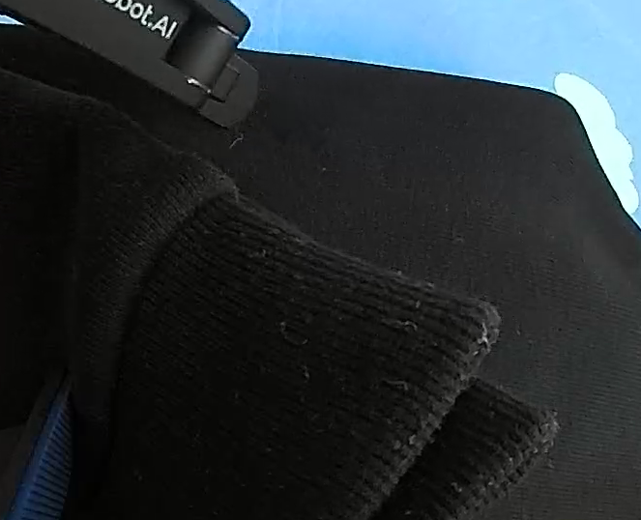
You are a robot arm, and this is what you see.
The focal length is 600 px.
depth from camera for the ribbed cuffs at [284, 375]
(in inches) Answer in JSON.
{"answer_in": 3.1}
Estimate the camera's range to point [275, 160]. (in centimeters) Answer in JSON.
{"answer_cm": 16.1}
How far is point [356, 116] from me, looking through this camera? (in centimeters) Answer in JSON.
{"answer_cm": 17.0}
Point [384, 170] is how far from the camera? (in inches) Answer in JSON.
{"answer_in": 6.6}
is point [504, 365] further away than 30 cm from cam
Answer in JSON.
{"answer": false}
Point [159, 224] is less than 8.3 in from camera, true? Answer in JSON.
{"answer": true}
